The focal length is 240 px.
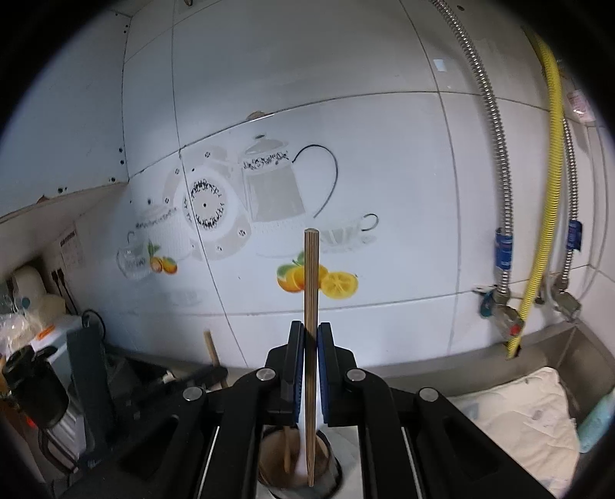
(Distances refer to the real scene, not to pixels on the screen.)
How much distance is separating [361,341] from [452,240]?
7.16 inches

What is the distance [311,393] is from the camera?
0.111 metres

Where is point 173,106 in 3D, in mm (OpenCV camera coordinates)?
(-189, -223, 234)

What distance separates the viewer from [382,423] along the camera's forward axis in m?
0.054

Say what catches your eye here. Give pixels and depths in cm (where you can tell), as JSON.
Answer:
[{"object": "holder", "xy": [296, 468]}, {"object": "wooden stick", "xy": [286, 449], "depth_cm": 23.7}]

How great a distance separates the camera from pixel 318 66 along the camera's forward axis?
0.646 ft

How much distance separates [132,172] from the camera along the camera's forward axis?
0.278 metres

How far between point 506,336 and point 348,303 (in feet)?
0.693

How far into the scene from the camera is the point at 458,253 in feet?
0.806

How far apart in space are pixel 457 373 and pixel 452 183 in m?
0.272

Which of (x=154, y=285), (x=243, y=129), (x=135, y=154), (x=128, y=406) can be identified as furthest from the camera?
(x=154, y=285)

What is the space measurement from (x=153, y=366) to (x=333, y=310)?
0.418 m

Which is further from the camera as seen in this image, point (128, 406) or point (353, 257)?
point (353, 257)

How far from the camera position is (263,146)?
242mm

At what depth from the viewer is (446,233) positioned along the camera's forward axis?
0.241 m

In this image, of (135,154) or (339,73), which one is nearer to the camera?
(339,73)

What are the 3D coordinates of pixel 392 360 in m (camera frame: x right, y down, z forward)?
(0.126, 0.143, 0.316)

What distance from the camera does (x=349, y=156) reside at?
9.12 inches
